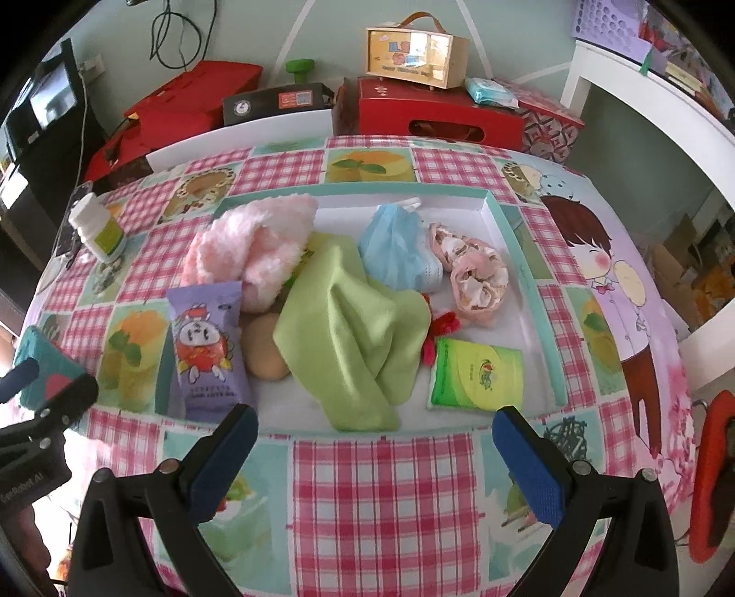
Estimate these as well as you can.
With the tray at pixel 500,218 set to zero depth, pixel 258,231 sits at -8.6 cm.
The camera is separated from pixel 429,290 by 21.5 cm.
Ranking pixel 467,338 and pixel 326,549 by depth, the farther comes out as pixel 467,338.
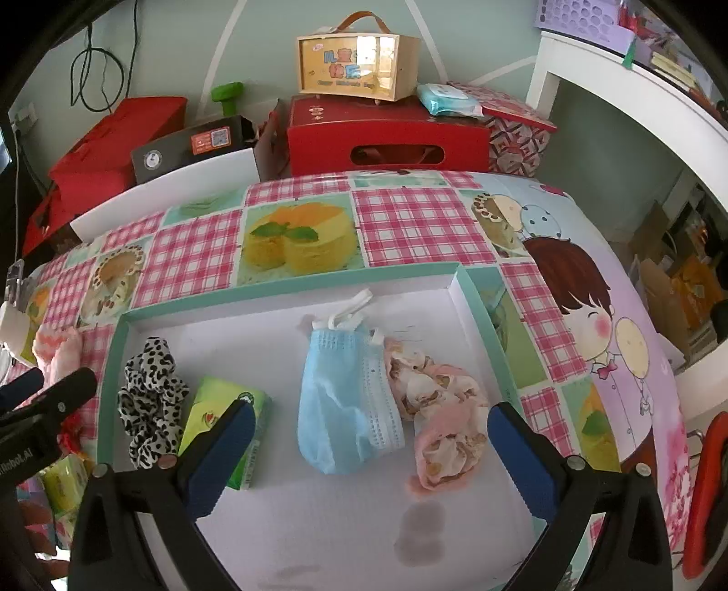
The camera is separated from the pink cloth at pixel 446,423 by 14.0 cm.
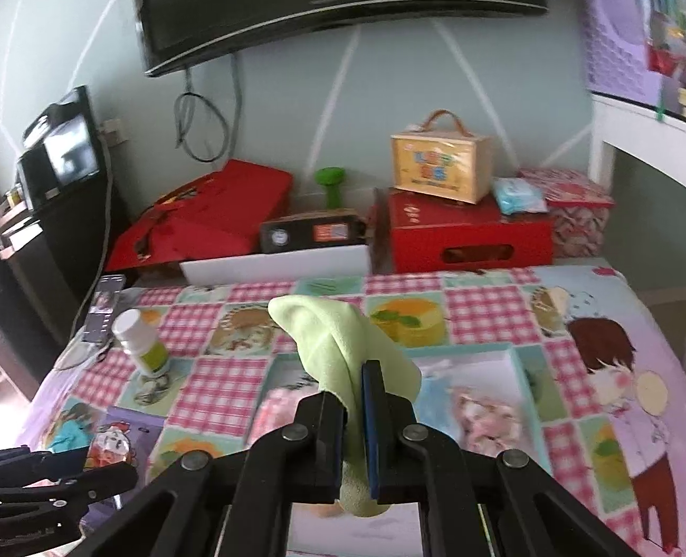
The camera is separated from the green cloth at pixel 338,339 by 11.2 cm.
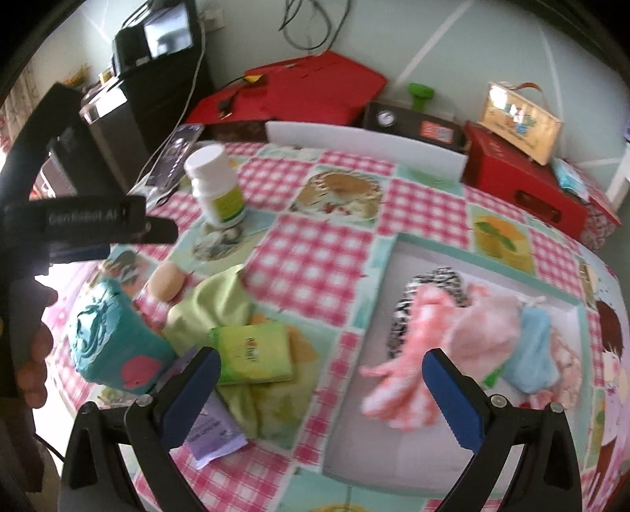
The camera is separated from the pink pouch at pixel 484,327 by 12.4 cm.
